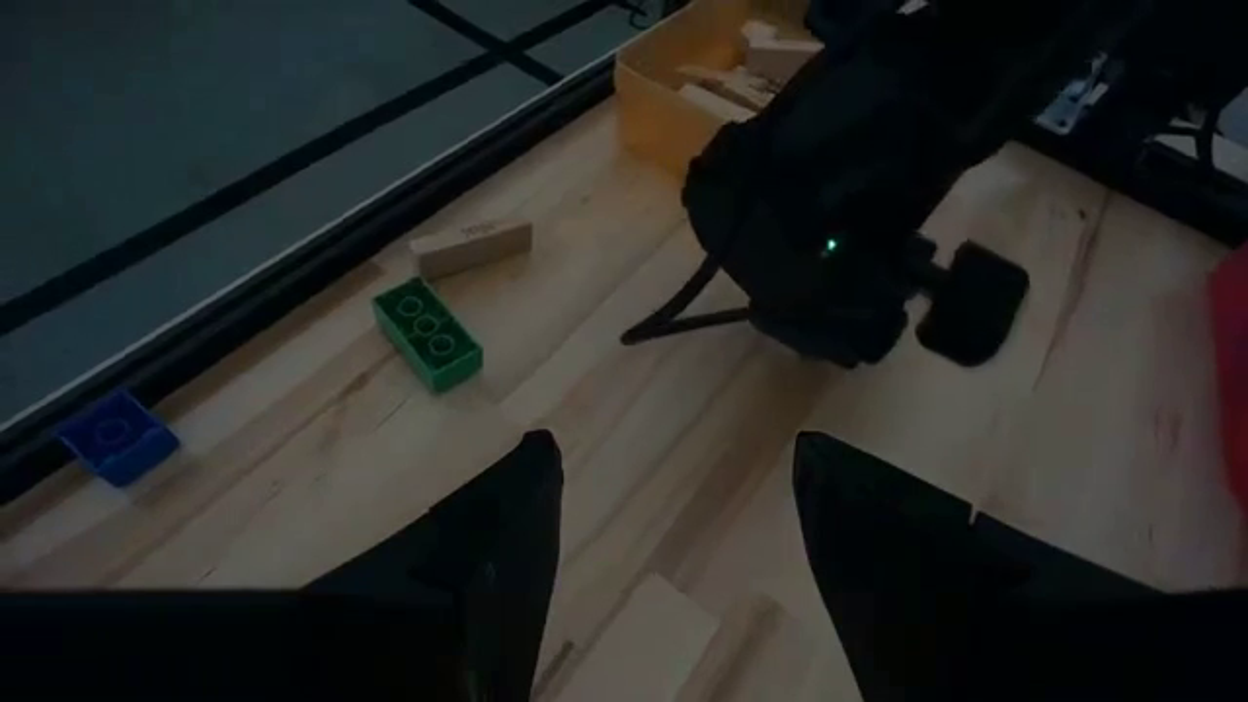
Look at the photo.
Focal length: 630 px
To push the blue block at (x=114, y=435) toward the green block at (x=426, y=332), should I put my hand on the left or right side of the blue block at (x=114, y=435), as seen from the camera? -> Left
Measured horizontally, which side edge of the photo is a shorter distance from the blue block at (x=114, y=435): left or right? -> Left
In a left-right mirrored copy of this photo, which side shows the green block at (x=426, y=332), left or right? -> Right
